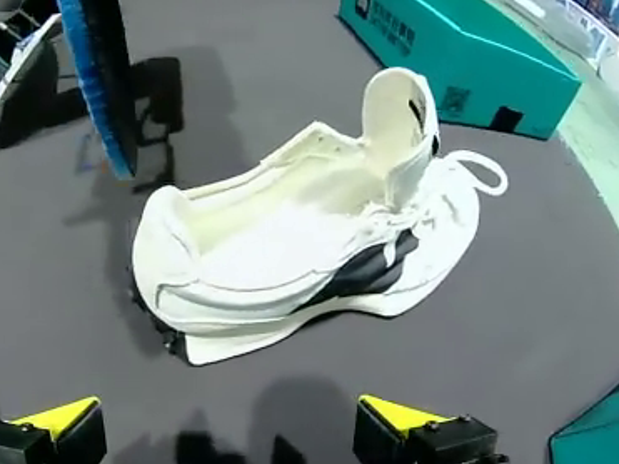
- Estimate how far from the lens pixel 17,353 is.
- Approximately 19.5 cm.
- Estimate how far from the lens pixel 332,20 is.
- Approximately 61.7 cm.
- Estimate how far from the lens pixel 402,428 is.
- Approximately 8.4 cm.
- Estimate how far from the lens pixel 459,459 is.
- Approximately 6.5 cm.
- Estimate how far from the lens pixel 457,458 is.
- Approximately 6.5 cm.
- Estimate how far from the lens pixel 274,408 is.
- Approximately 21.7 cm.
